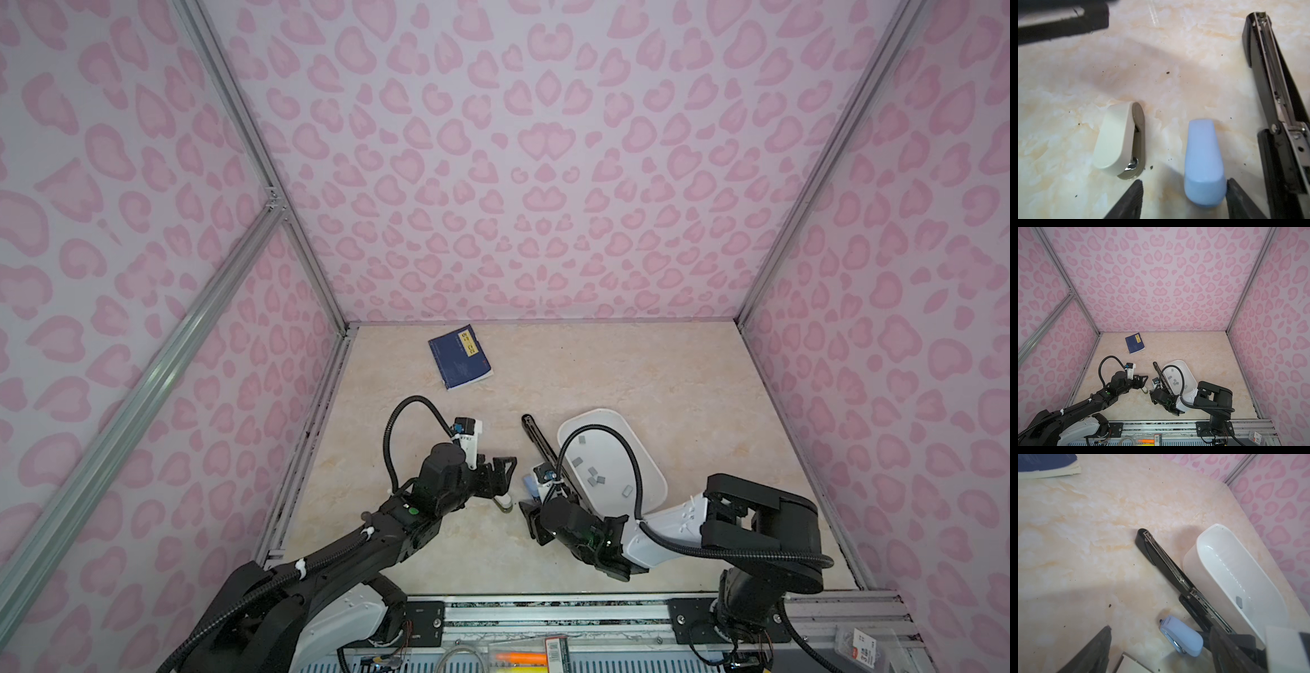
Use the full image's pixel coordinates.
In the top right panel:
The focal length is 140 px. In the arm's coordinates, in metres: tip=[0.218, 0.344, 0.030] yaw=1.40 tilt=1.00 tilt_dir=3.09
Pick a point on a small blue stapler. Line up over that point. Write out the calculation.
Small blue stapler: at (1203, 165)
Spot straight below the gripper: (1186, 187)
Gap right in the image ≈ 0.017 m
Gap up in the image ≈ 0.009 m
Image right, in the arm's axes = (cos(yaw), sin(yaw)) = (cos(1.40), sin(1.40)) = (0.170, 0.985)
Image up, in the arm's axes = (-sin(yaw), cos(yaw)) = (-0.985, 0.170)
Move = gap right * image right + gap up * image up = 0.017 * (0.170, 0.985) + 0.009 * (-0.985, 0.170) = (-0.006, 0.018) m
Target = tip + move = (0.218, 0.344) + (-0.006, 0.018) = (0.212, 0.362) m
Distance to move = sqrt((-0.006)^2 + 0.018^2) = 0.019 m
Lined up already (within 0.02 m)? 0.019 < 0.02, so yes
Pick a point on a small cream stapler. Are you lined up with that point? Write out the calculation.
Small cream stapler: at (1120, 138)
Spot straight below the gripper: (1186, 187)
Gap right in the image ≈ -0.044 m
Gap up in the image ≈ 0.029 m
Image right, in the arm's axes = (cos(yaw), sin(yaw)) = (cos(1.40), sin(1.40)) = (0.170, 0.985)
Image up, in the arm's axes = (-sin(yaw), cos(yaw)) = (-0.985, 0.170)
Move = gap right * image right + gap up * image up = -0.044 * (0.170, 0.985) + 0.029 * (-0.985, 0.170) = (-0.036, -0.038) m
Target = tip + move = (0.218, 0.344) + (-0.036, -0.038) = (0.182, 0.306) m
Distance to move = sqrt((-0.036)^2 + (-0.038)^2) = 0.052 m
Lined up (within 0.02 m)? 0.052 >= 0.02, so no
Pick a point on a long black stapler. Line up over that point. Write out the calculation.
Long black stapler: at (1279, 97)
Spot straight below the gripper: (1186, 187)
Gap right in the image ≈ 0.082 m
Gap up in the image ≈ 0.059 m
Image right, in the arm's axes = (cos(yaw), sin(yaw)) = (cos(1.40), sin(1.40)) = (0.170, 0.985)
Image up, in the arm's axes = (-sin(yaw), cos(yaw)) = (-0.985, 0.170)
Move = gap right * image right + gap up * image up = 0.082 * (0.170, 0.985) + 0.059 * (-0.985, 0.170) = (-0.044, 0.091) m
Target = tip + move = (0.218, 0.344) + (-0.044, 0.091) = (0.174, 0.435) m
Distance to move = sqrt((-0.044)^2 + 0.091^2) = 0.101 m
Lined up already (within 0.02 m)? 0.101 >= 0.02, so no
